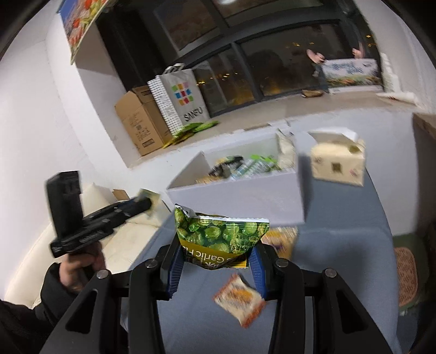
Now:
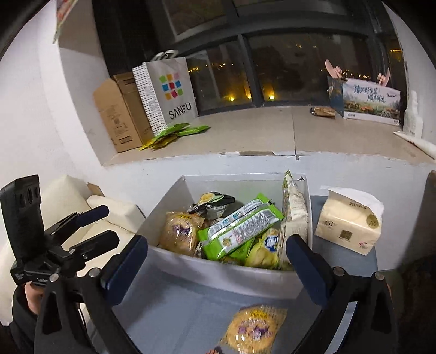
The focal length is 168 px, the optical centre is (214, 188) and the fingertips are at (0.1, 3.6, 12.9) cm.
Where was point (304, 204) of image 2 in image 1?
[291, 143]
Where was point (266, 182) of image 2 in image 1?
[264, 141]
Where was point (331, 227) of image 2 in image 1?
[322, 164]
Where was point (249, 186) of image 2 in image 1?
[252, 148]
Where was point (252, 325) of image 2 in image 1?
[268, 243]
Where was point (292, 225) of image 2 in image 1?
[285, 160]
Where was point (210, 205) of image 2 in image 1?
[224, 164]
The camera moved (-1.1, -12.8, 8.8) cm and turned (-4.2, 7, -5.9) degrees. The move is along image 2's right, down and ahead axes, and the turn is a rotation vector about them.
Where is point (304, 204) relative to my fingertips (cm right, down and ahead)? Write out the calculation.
Match in image 1: (291, 143)
Lens distortion: too large to triangulate
Depth ≈ 24.2 cm
Right of the camera ≈ 14.5 cm
Down from the camera ≈ 2.6 cm
From the fingertips = (right, down, depth) − fingertips = (14.5, 2.6, 24.2) − (0.1, 3.6, 12.9) = (14.4, -1.0, 11.3) cm
Would closing now pinch that exact spot? no
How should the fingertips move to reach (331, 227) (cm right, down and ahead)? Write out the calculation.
Match in image 1: (322, 164)
Lens distortion: too large to triangulate
Depth ≈ 25.0 cm
Right of the camera ≈ 21.6 cm
Down from the camera ≈ 7.3 cm
From the fingertips = (right, down, depth) − fingertips = (21.6, 7.3, 25.0) − (0.1, 3.6, 12.9) = (21.5, 3.7, 12.1) cm
Would closing now pinch that exact spot? no
